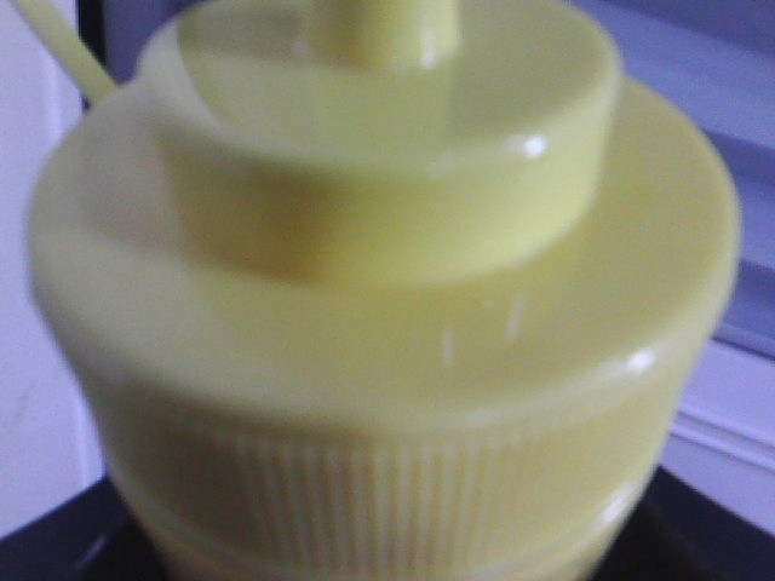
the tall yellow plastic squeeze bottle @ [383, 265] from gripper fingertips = 4.1 centimeters.
